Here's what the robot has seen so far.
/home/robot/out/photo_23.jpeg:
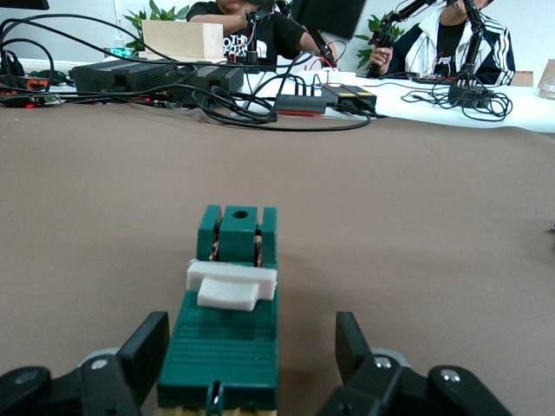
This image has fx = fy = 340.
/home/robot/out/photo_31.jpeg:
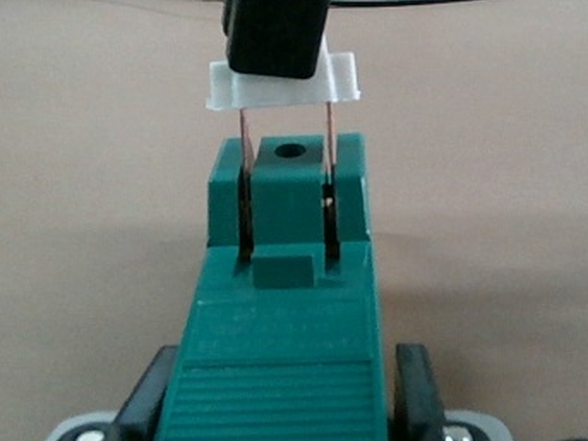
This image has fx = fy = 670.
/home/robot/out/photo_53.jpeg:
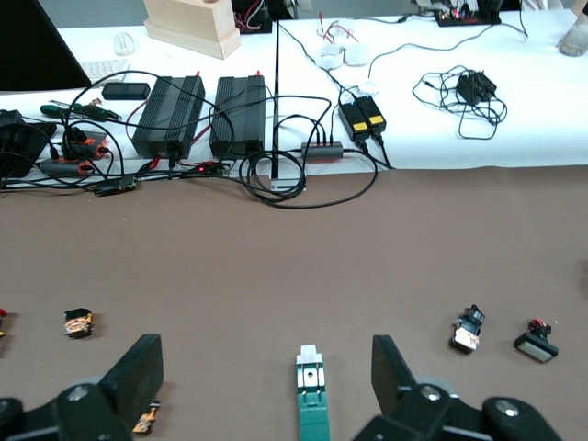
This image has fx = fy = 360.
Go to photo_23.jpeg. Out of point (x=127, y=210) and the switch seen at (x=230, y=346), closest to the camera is the switch seen at (x=230, y=346).
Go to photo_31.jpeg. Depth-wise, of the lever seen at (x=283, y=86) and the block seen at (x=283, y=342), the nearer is the block.
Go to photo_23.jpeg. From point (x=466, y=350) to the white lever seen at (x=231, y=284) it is 5.0 inches.
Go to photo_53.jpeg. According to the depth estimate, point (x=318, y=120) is 32.8 inches from the camera.
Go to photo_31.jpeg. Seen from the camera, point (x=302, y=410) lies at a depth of 5.0 inches.
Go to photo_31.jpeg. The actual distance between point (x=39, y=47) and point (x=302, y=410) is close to 15.1 inches.
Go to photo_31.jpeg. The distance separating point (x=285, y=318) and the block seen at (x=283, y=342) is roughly 0.3 inches.
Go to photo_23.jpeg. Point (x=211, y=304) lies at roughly 5.4 inches from the camera.
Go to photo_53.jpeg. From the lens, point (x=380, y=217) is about 28.7 inches away.
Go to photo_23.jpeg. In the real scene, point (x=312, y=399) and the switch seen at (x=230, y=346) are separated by 1.9 inches, point to point.
